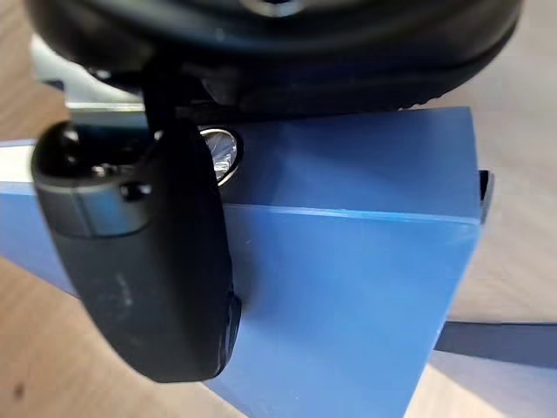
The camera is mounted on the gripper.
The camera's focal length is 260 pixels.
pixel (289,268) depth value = 7.5 cm.
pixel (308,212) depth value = 6.4 cm.
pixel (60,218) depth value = 4.2 cm.
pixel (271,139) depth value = 8.0 cm.
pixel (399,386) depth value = 11.0 cm.
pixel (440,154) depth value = 7.1 cm.
